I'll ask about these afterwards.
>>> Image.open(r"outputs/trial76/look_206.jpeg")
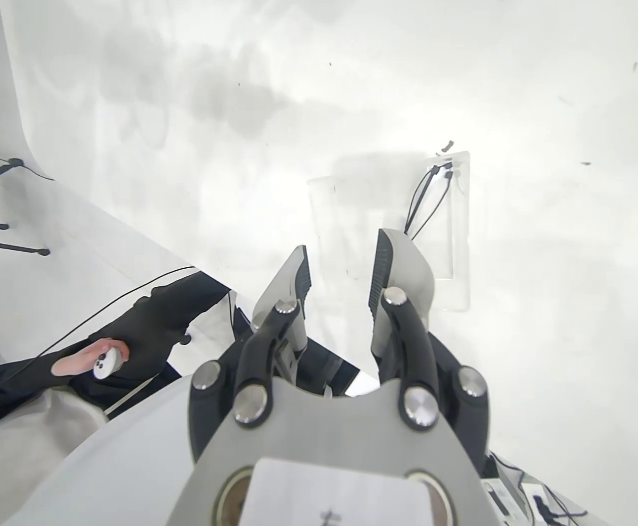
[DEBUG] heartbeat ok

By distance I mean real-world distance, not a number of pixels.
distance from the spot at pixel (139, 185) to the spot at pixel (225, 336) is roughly 1.26 meters
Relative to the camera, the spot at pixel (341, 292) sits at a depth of 0.21 meters.
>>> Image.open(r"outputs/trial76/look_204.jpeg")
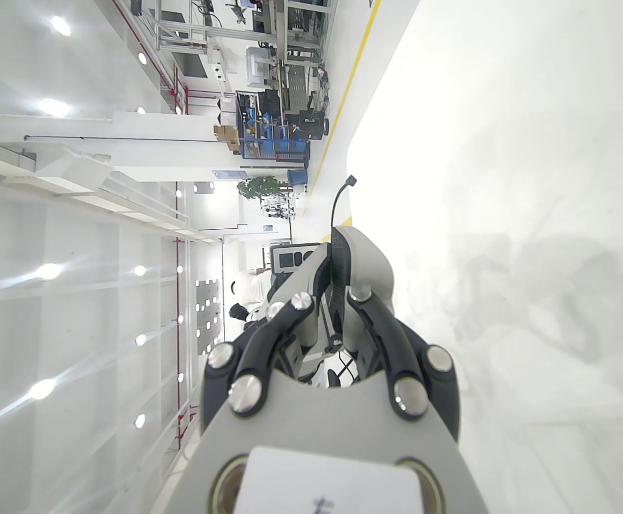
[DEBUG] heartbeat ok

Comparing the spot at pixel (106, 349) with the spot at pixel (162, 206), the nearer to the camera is the spot at pixel (106, 349).
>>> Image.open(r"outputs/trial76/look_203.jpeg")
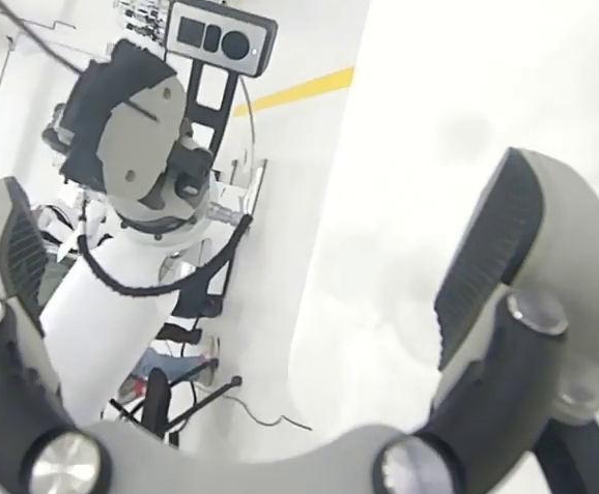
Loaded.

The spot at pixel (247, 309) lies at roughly 2.74 meters from the camera.
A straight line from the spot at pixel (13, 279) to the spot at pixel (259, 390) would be 2.40 meters long.
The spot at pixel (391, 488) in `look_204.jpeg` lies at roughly 0.04 meters from the camera.
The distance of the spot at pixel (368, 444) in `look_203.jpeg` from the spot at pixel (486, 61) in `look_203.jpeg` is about 0.36 meters.
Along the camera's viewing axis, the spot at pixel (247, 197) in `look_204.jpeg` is 5.63 meters out.
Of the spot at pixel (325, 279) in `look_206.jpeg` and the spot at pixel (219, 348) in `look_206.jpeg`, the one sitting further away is the spot at pixel (219, 348) in `look_206.jpeg`.
